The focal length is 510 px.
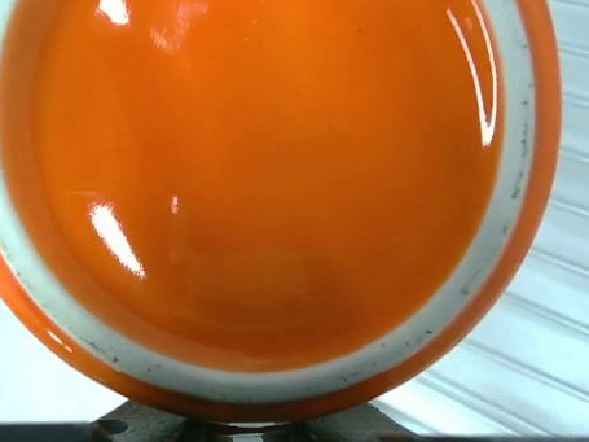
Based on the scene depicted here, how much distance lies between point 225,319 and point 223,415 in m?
0.01

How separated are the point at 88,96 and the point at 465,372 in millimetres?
246

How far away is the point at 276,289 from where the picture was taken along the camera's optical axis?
7.9cm

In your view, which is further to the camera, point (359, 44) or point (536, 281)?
point (536, 281)

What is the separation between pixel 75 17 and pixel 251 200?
3.7cm

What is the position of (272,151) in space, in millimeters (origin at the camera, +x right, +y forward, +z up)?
(-4, 80, 11)

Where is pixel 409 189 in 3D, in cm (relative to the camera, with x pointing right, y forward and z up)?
(1.8, 8.0, 0.5)

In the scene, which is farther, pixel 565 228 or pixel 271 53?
pixel 565 228

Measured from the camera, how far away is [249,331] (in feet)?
0.26

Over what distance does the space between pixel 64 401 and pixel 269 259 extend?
0.33 m

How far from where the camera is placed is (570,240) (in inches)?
10.39

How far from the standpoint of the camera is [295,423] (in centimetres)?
7.4

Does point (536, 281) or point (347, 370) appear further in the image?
point (536, 281)

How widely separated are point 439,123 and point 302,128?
0.82 inches

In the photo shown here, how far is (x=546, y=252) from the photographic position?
266 millimetres

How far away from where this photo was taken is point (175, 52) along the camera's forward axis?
7.9 centimetres

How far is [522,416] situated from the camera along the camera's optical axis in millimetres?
255

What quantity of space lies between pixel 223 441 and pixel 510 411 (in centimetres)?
21.6

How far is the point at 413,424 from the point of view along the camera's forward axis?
0.27 metres

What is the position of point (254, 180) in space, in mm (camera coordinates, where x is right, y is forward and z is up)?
(-6, 80, 6)

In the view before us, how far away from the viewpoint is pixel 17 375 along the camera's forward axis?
0.36 m
